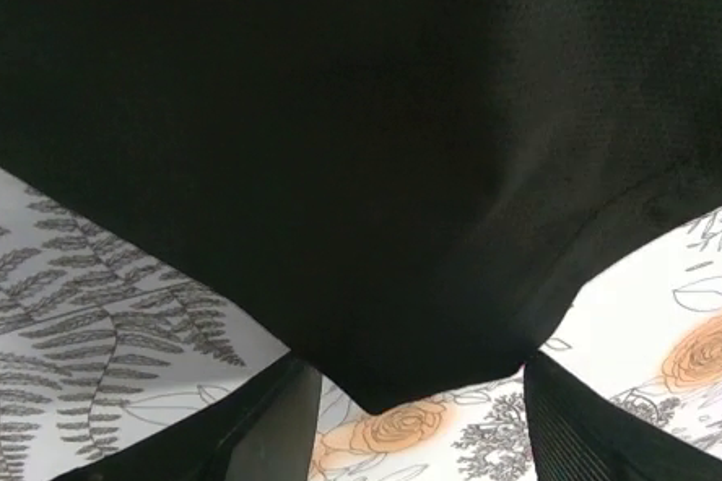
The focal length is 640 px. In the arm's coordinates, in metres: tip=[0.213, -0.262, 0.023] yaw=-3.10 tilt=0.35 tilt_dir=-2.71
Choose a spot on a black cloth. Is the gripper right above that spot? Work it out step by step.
Black cloth: at (392, 114)
Where the gripper would land: (415, 360)
Error right in the image ≈ -0.003 m
Error up in the image ≈ 0.064 m
Image right, in the arm's axes = (cos(yaw), sin(yaw)) = (cos(-3.10), sin(-3.10)) = (-0.999, -0.042)
Image up, in the arm's axes = (-sin(yaw), cos(yaw)) = (0.042, -0.999)
Move = error right · image right + error up · image up = -0.003 · (-0.999, -0.042) + 0.064 · (0.042, -0.999) = (0.006, -0.064) m
Target = tip + move = (0.213, -0.262) + (0.006, -0.064) = (0.219, -0.326) m
Length of the move = √(0.006² + (-0.064)²) = 0.064 m
Lined up (within 0.02 m)? 0.064 ≥ 0.02, so no
